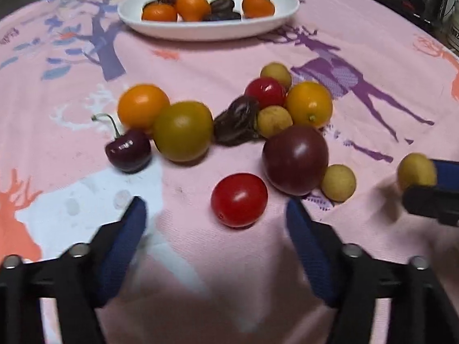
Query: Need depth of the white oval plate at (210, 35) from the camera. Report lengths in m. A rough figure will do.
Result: Depth: 0.24 m.
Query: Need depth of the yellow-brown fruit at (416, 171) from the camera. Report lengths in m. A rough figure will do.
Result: Depth: 0.10 m.
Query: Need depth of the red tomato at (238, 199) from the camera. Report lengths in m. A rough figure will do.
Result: Depth: 0.12 m.
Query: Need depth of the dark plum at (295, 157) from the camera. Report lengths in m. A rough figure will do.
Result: Depth: 0.13 m.
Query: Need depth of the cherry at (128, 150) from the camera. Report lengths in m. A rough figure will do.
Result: Depth: 0.15 m.
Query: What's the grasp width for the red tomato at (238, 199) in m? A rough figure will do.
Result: 0.03 m or so.
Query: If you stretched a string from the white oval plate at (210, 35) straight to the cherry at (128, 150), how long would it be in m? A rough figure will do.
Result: I'd say 0.16 m.
